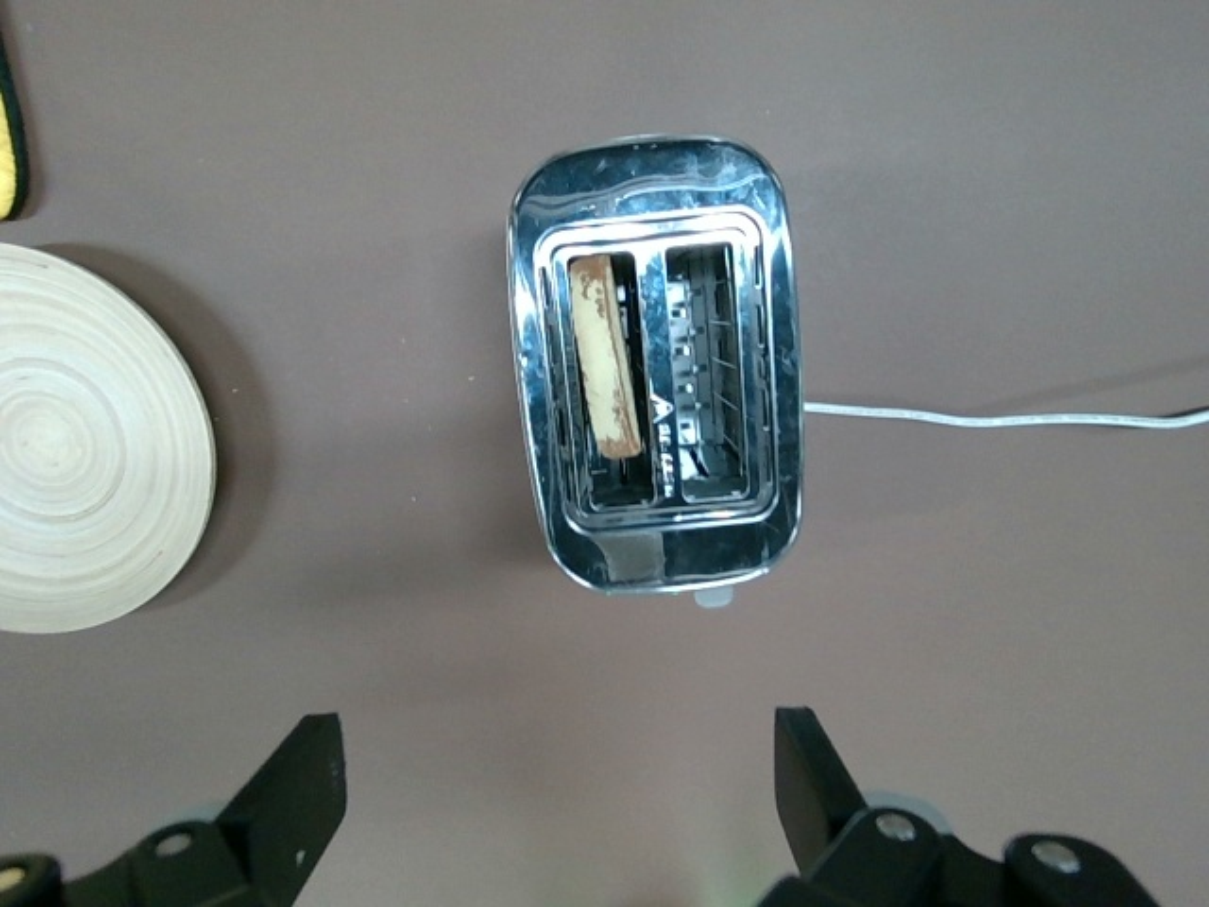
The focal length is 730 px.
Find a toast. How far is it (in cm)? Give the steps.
Location: (609, 371)
Endpoints: (586, 258), (618, 459)
Size in pixels = sqrt((618 - 586)**2 + (459 - 258)**2) = 204 px
Real size ~ 10.2 cm
Distance from the camera = focal length * real size / size in pixels = 730 * 10.2 / 204 = 36.5 cm
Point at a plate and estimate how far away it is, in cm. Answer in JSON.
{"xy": [87, 465], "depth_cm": 58.3}
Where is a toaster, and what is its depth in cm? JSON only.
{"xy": [654, 407], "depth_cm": 40.0}
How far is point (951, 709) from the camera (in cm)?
63.1
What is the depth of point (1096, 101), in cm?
53.2
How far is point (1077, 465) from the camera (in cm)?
58.6
